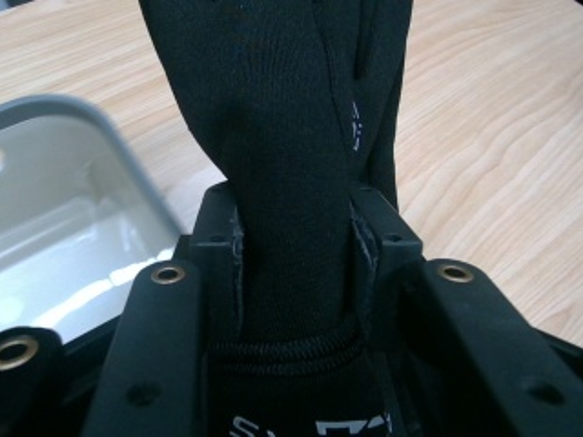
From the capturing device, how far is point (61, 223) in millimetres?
248

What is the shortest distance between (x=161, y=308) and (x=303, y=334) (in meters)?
0.04

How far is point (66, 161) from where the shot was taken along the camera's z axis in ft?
0.74

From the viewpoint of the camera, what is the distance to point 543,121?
1.282 feet

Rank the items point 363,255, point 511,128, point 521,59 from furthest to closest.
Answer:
1. point 521,59
2. point 511,128
3. point 363,255

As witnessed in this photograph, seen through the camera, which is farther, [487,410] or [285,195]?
[285,195]

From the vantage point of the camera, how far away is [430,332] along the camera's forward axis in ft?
0.23

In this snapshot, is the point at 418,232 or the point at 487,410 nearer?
the point at 487,410

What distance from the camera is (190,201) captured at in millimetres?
275

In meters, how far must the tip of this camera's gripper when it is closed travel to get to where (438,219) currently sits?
0.22

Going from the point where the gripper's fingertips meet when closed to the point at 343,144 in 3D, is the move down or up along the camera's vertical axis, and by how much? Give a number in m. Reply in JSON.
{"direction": "up", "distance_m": 0.024}

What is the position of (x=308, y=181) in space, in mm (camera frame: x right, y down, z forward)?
(4, -8, 90)

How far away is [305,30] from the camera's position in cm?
8.6

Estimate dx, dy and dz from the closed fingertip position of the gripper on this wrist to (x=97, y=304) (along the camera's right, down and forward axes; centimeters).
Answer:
(-11.9, 4.6, 11.7)

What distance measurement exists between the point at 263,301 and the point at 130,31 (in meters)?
0.35

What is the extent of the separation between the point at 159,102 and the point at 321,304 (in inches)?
10.78

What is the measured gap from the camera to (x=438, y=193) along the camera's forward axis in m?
0.32

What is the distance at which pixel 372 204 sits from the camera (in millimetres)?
99

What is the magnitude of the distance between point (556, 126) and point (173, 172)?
35.5 centimetres

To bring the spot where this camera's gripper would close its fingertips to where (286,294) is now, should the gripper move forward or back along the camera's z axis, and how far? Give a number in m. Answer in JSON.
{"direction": "back", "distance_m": 0.021}

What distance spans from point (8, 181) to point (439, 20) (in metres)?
0.44

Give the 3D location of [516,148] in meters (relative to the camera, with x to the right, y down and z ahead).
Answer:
(0.198, -0.062, 0.364)

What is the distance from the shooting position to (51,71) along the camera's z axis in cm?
30.9

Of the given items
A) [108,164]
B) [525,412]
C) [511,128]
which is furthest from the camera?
[511,128]

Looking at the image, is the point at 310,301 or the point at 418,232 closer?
the point at 310,301

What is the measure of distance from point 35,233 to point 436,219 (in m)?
0.28

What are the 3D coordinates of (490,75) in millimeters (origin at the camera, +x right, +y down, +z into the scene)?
(199, -144, 411)
